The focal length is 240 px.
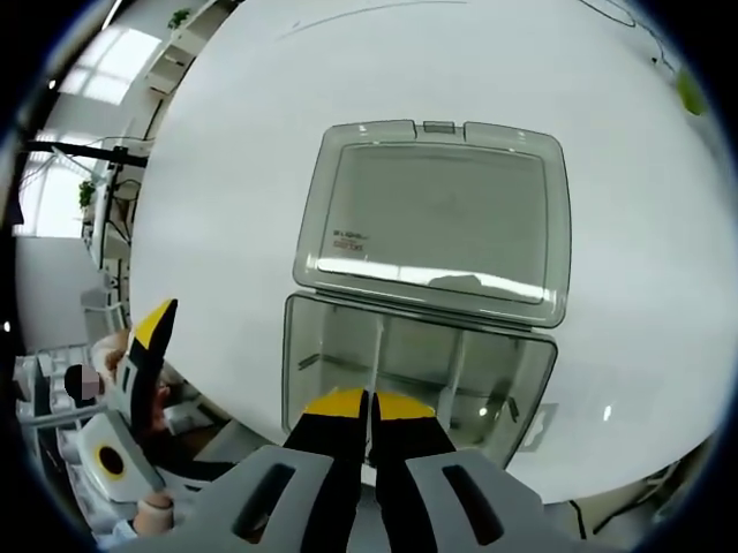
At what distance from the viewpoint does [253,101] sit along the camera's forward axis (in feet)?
0.73

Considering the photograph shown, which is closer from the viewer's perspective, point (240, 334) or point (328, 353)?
point (328, 353)

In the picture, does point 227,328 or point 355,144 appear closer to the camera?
point 355,144

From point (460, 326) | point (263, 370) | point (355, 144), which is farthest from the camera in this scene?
point (263, 370)

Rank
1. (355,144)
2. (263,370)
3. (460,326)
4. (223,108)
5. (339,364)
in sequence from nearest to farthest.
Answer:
1. (460,326)
2. (355,144)
3. (339,364)
4. (263,370)
5. (223,108)

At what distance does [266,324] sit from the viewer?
211 millimetres

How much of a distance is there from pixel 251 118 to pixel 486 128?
0.856 feet

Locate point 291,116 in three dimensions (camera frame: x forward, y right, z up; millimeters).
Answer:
(200, -81, 170)

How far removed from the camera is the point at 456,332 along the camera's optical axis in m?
0.15

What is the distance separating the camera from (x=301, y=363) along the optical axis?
0.16 metres

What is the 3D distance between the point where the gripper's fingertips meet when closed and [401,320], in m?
0.06

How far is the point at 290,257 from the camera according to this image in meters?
0.20

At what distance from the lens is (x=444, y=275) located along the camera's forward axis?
5.12 inches

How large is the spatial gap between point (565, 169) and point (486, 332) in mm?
109

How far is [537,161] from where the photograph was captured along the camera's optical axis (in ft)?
0.36

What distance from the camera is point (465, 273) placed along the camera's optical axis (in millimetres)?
127

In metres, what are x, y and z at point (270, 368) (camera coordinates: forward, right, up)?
(0.213, -0.097, -0.084)

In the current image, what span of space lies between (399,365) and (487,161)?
0.15m

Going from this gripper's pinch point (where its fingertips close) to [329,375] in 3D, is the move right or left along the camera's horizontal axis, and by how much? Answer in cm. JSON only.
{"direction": "left", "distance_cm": 3.7}

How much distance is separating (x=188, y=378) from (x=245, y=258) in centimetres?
24.7

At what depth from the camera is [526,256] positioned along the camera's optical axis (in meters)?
0.12

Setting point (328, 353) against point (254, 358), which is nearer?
point (328, 353)

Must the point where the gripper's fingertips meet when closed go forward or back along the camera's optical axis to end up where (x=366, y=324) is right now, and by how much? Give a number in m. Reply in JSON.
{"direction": "forward", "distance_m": 0.051}

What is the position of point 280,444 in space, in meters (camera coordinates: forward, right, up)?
(0.219, -0.101, -0.184)

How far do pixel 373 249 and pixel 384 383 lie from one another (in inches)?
3.93

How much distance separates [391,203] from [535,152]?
0.10m

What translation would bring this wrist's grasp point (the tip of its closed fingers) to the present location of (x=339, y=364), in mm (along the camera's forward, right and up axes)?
(59, -28, -4)
